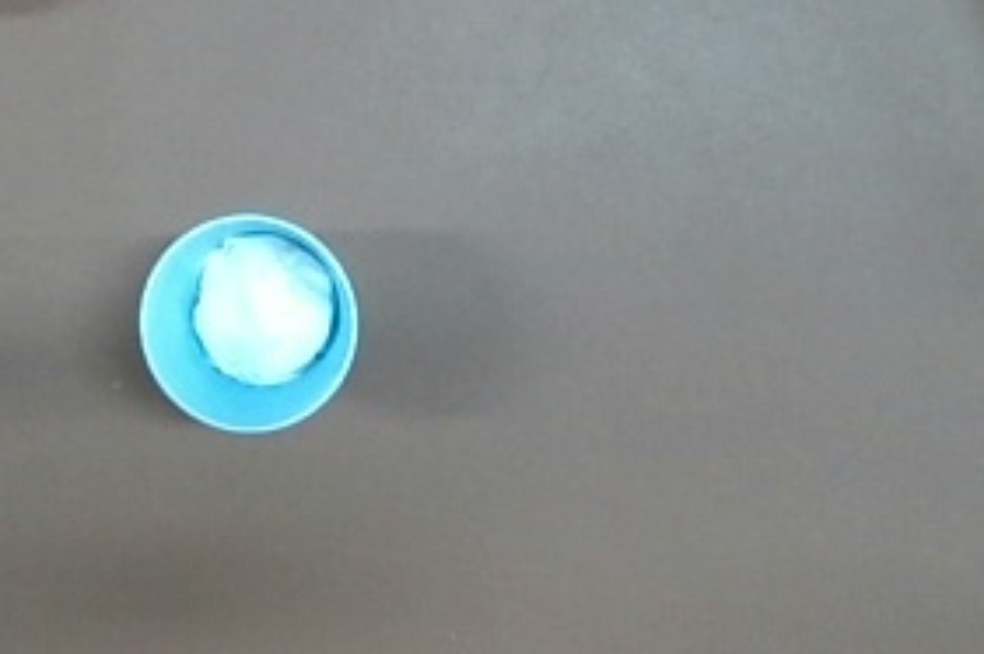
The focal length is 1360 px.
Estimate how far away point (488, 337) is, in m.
0.552
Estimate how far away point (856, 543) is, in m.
0.562
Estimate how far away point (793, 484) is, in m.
0.558
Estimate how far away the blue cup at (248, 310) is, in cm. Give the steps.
True size ≈ 8.6 cm
Edge pixels: (248, 215), (248, 431)
Size in the image = 431 − 215 = 216 px
Depth = focal length × true size / size in the image = 1360 × 8.6 / 216 = 54.1 cm
